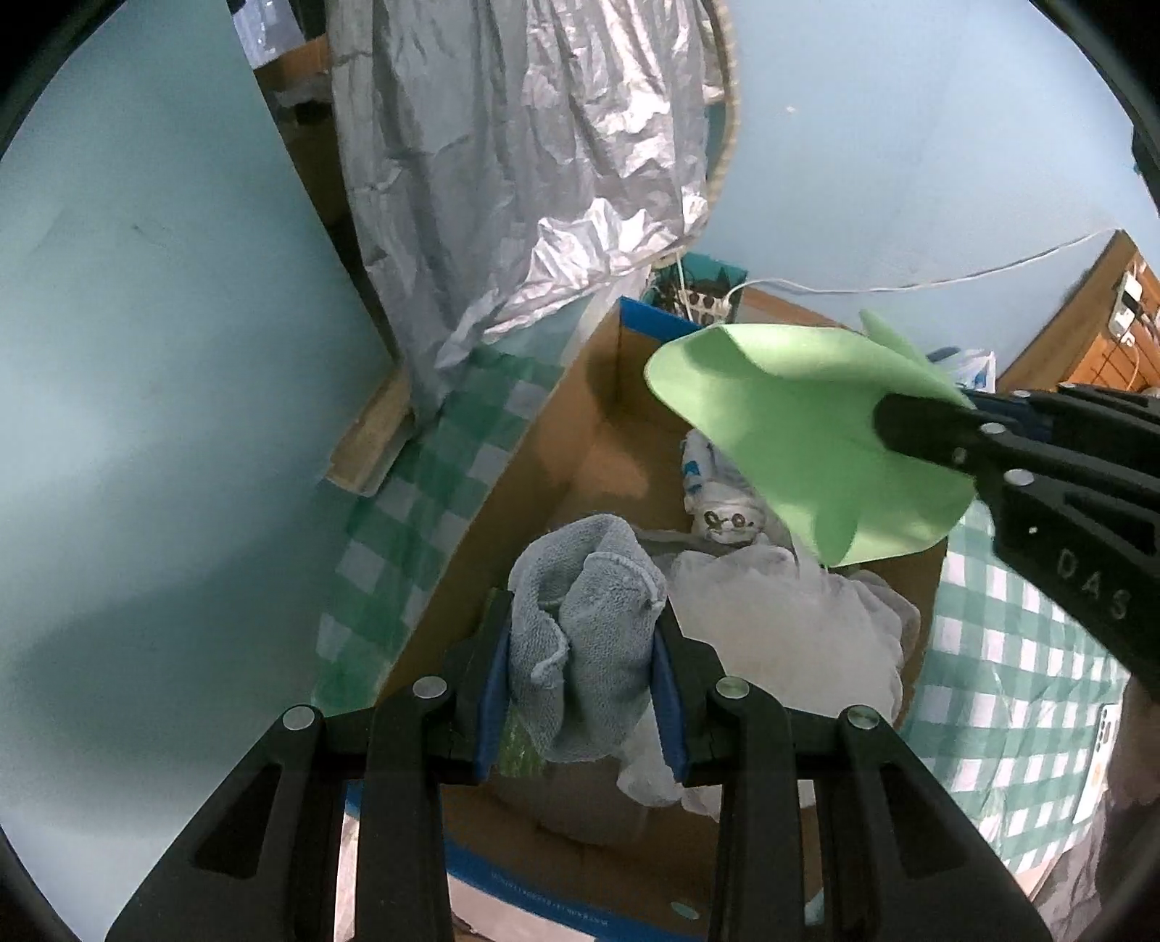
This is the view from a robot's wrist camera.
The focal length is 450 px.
Operator: Checking: how far is the bunched grey towel from my camera right now? No need to be exact. Reply in plain English.
Robot: 0.09 metres or so.
Operator: Quick check: width of the bunched grey towel? No need to be exact. Reply in plain English.
Robot: Close to 0.03 metres.
Operator: Could you tell me how far apart the open cardboard box at (x=573, y=406) and the small white soft toy at (x=726, y=508) really are? No need to be exact. Reply in plain English.
Robot: Estimated: 0.10 metres.
Operator: What distance is the small white soft toy from the camera at? No need to be exact. Reply in plain English.
Robot: 0.22 metres, roughly.
